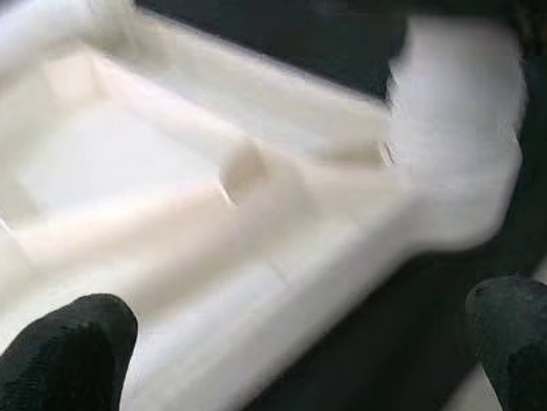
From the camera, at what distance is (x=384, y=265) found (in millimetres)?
234

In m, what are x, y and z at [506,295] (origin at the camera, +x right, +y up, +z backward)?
(0.039, -0.015, -0.091)

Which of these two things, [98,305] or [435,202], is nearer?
[98,305]

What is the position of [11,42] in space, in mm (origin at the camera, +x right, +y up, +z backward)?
(-155, 96, -328)

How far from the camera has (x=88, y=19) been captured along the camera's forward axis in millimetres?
352

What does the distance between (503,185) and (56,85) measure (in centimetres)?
24.3

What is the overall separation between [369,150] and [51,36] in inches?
8.75

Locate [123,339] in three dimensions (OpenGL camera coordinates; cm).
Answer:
(-2.6, -2.3, -9.3)

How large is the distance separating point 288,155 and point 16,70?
0.20m

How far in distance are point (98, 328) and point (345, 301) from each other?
0.496 feet

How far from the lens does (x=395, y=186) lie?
0.23m

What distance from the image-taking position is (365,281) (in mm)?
229

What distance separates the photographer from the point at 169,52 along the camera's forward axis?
345 mm

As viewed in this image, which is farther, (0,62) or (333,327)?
(0,62)

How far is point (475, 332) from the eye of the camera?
98mm

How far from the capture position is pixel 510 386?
83mm

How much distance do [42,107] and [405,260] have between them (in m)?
0.21

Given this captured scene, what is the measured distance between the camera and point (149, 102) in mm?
288

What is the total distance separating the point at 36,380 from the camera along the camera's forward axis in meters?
0.07

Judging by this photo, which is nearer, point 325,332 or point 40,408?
point 40,408

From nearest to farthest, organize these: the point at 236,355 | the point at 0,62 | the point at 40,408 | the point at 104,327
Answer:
the point at 40,408 → the point at 104,327 → the point at 236,355 → the point at 0,62

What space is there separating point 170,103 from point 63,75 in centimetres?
8.5

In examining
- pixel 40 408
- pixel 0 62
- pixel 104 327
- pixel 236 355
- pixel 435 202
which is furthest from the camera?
pixel 0 62
